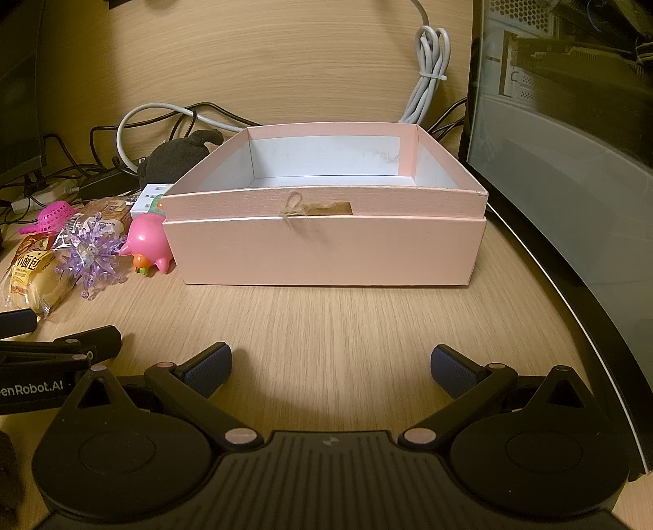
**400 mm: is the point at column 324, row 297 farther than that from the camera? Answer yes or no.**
No

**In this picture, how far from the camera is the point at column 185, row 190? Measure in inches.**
Roughly 7.4 in from the viewpoint.

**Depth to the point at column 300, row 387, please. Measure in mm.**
142 mm, roughly.

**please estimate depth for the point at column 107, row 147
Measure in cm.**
Approximately 37.0 cm.

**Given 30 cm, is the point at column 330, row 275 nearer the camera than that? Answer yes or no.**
Yes

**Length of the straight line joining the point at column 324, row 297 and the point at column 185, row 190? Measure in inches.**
Somewhere around 4.8 in.

